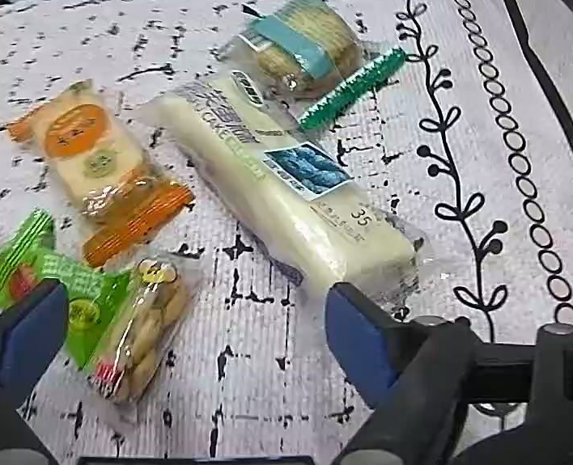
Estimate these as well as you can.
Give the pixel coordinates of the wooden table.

I don't see any wooden table in this image.

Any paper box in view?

No

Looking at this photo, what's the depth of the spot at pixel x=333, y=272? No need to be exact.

19cm

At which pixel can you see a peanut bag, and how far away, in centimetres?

x=146, y=325, 20cm

